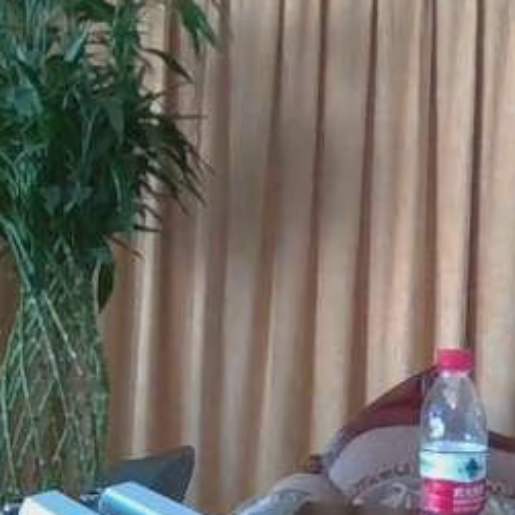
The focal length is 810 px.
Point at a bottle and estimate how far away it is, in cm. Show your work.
Location: (454, 427)
Edges: (421, 440), (487, 440)
Apparent size = 487 - 421 = 66 px
Physical size ~ 6.0 cm
Depth = focal length * physical size / apparent size = 810 * 6.0 / 66 = 73.6 cm
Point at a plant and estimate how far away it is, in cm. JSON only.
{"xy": [58, 132], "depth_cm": 204.8}
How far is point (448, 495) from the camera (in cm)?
71.1
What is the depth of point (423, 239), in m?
2.70
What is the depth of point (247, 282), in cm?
278.5
